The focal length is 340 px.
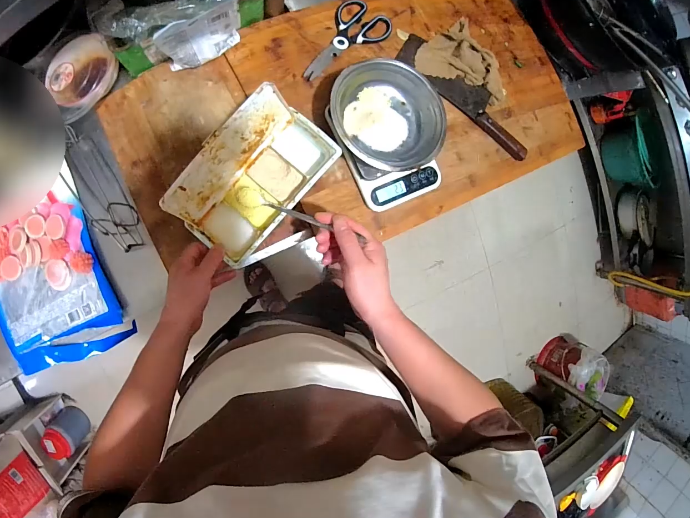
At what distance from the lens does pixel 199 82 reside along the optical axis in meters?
0.443

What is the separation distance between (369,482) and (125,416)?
26.3 centimetres

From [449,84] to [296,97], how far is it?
26.6 cm

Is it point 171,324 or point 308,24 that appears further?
point 308,24

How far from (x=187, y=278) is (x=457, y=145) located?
0.469 m

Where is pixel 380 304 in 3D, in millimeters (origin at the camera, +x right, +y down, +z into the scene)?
(40, 49, 377)

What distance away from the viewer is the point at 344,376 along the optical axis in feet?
1.055

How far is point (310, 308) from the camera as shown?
81.7 cm

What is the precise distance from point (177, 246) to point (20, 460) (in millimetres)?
1220

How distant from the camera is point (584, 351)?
4.148ft

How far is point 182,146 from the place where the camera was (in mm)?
446

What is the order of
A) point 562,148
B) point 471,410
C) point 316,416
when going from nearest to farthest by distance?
point 316,416
point 471,410
point 562,148

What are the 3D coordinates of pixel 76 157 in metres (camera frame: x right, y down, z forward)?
(-0.435, -0.187, 0.422)

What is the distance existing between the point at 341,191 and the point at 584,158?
170.7cm

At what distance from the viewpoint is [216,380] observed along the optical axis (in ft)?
1.005

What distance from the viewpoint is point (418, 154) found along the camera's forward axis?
1.505 feet

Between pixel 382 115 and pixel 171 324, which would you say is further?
pixel 382 115

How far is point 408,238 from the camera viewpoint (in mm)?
1337

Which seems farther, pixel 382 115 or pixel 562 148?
pixel 562 148

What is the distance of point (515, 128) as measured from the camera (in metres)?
0.557

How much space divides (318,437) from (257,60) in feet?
1.674

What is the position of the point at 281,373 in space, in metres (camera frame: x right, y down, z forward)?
(-0.058, 0.108, 0.306)

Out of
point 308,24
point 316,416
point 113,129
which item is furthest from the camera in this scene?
point 308,24
